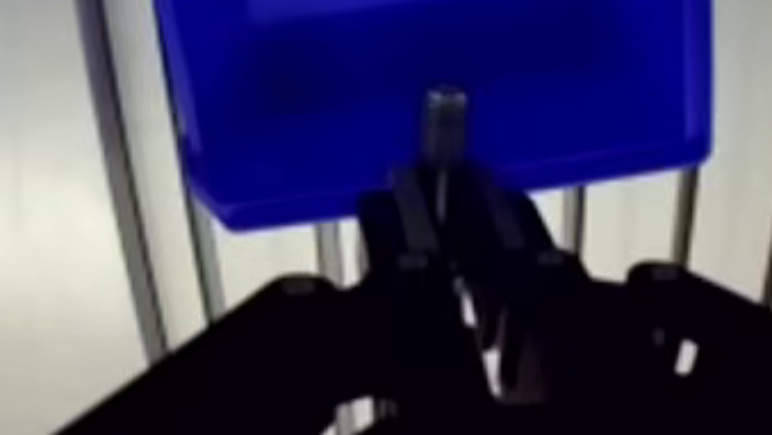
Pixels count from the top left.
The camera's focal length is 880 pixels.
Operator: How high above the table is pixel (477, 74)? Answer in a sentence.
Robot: It's 0.0 centimeters up.
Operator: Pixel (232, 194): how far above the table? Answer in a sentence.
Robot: It's 5.4 centimeters up.
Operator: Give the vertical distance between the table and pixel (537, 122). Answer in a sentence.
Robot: It's 3.9 centimeters up.
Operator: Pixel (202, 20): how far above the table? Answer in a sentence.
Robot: It's 1.6 centimeters up.
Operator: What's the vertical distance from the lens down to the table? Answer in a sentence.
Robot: The camera is at 29.7 centimeters.
